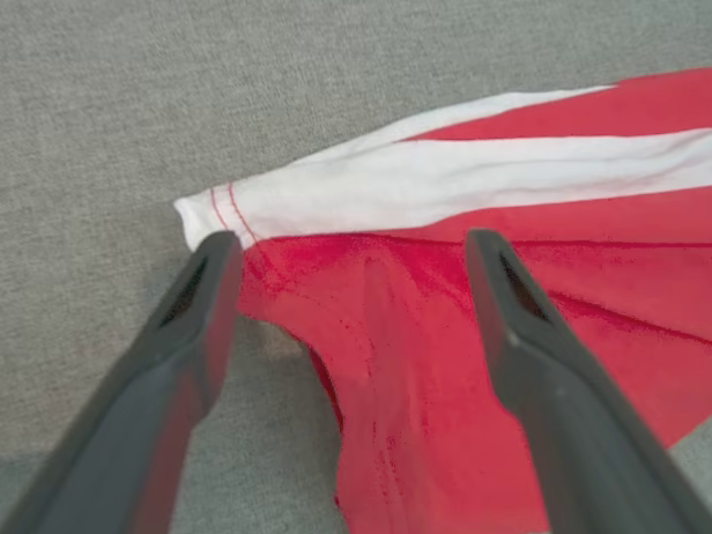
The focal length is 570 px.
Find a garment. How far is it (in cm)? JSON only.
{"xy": [667, 229], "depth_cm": 21.2}
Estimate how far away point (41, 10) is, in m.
0.183
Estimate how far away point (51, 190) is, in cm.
17.4
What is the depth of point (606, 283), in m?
0.211
